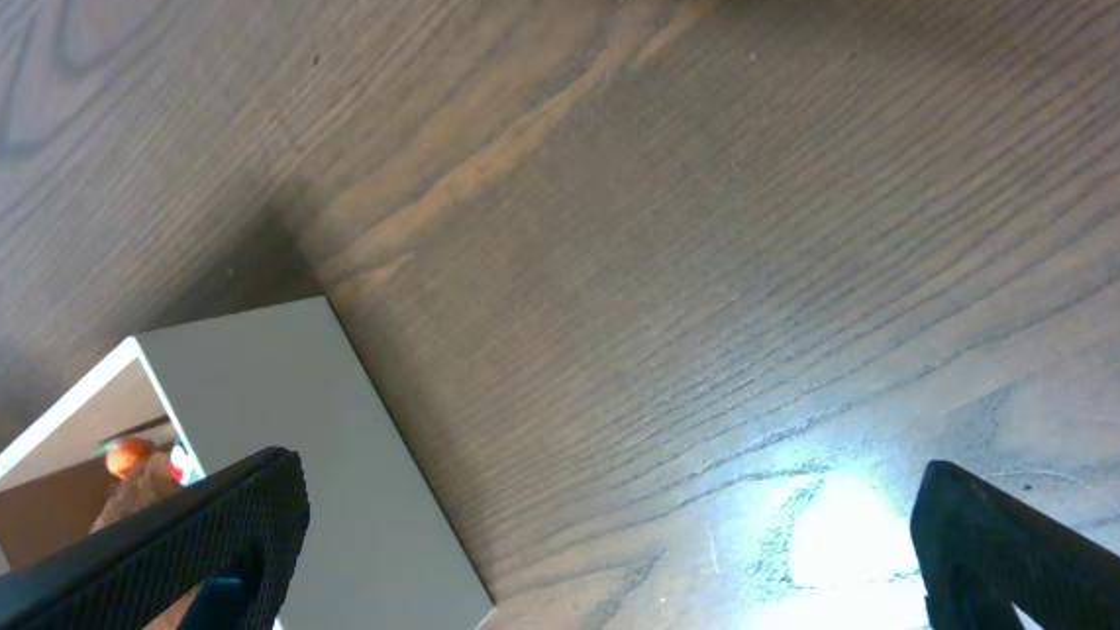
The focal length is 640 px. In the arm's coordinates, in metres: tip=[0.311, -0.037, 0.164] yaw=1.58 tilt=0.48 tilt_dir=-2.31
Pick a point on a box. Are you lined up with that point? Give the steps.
Box: pixel (246, 381)
Going straight down, the gripper lands at: (759, 316)
Error right in the image ≈ -0.208 m
Error up in the image ≈ -0.032 m
Image right, in the arm's axes = (cos(yaw), sin(yaw)) = (cos(1.58), sin(1.58)) = (-0.009, 1.000)
Image up, in the arm's axes = (-sin(yaw), cos(yaw)) = (-1.000, -0.009)
Move = error right * image right + error up * image up = -0.208 * (-0.009, 1.000) + (-0.032) * (-1.000, -0.009) = (0.034, -0.208) m
Goal = tip + move = (0.311, -0.037) + (0.034, -0.208) = (0.345, -0.245) m
Distance to move = sqrt(0.034^2 + (-0.208)^2) = 0.211 m
Lined up (within 0.02 m)? 0.211 >= 0.02, so no
